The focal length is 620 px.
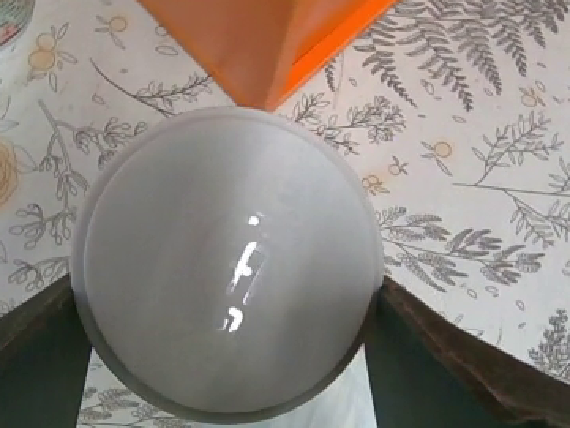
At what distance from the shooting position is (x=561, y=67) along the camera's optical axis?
336 mm

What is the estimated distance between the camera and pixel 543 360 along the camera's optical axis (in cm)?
30.6

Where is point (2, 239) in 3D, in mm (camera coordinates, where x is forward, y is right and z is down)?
(279, -133, 12)

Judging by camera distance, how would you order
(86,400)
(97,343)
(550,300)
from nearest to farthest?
(97,343)
(86,400)
(550,300)

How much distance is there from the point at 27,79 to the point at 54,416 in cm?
22.5

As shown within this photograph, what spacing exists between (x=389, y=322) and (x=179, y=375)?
0.139 ft

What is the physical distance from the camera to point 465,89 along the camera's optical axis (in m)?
0.326

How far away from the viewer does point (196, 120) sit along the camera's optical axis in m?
0.127

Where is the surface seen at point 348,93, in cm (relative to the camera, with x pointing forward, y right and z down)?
(31.6, 3.2, -6.1)

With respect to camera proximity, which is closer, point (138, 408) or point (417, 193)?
point (138, 408)

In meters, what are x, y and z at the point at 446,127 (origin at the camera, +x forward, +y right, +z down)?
(0.320, 0.082, -0.044)

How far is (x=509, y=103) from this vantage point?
0.328m

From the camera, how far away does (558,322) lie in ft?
1.016

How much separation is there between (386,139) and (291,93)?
0.174ft

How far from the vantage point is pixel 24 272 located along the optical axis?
0.277 m

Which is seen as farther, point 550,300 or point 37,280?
point 550,300

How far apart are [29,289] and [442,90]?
22.8 cm

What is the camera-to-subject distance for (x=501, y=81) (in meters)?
0.329

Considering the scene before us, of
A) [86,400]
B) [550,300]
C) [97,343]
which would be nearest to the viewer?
[97,343]

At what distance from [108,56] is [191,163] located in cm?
20.2

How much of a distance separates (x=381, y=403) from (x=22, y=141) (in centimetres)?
22.9

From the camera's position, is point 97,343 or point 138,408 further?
point 138,408

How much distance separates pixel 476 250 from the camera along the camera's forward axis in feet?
1.019
